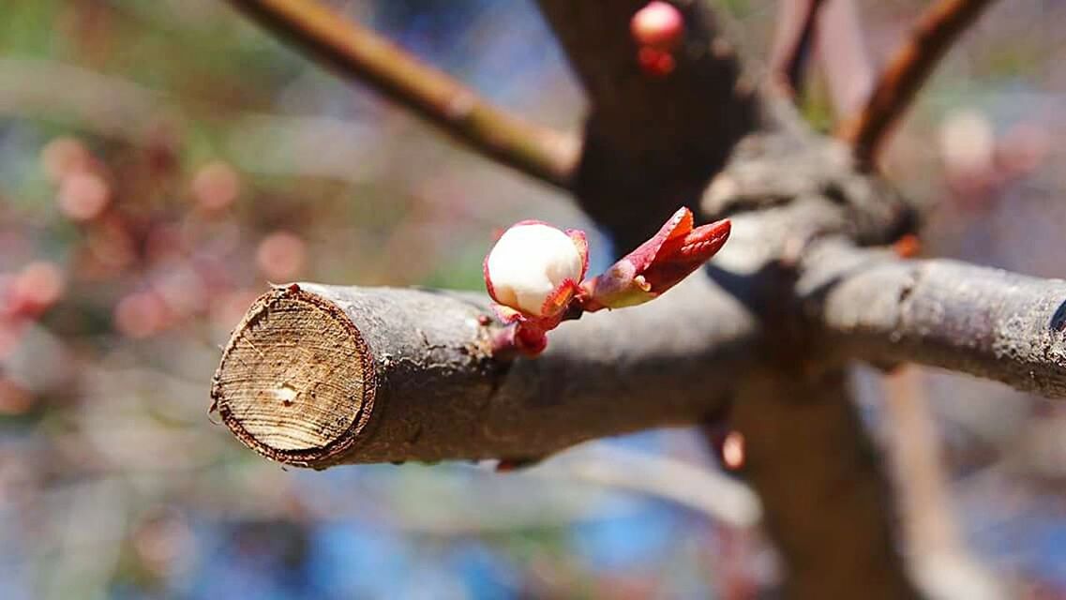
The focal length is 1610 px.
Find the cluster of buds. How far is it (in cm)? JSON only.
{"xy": [563, 265], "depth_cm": 13.1}
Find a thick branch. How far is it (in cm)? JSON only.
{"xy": [456, 382], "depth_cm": 14.4}
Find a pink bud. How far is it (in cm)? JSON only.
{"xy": [656, 263], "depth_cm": 13.4}
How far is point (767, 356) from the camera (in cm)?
20.6
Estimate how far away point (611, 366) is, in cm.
16.6
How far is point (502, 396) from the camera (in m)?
0.150
